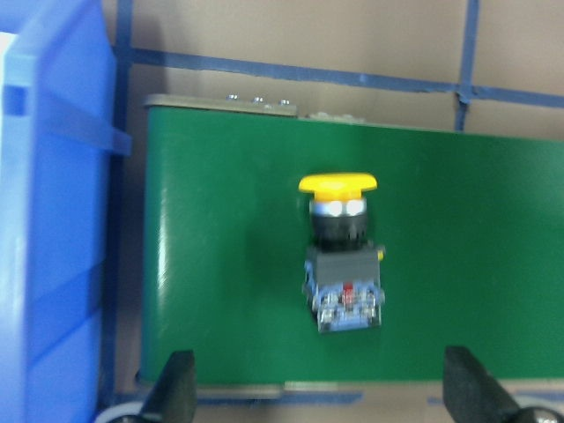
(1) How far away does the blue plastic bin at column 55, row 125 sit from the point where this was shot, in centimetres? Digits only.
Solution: 15.9
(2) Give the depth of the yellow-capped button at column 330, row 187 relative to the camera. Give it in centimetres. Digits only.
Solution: 21.6
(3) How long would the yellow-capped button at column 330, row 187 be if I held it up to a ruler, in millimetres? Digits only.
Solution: 44
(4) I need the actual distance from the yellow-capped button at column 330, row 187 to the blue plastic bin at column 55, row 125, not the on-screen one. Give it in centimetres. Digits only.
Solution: 12.8
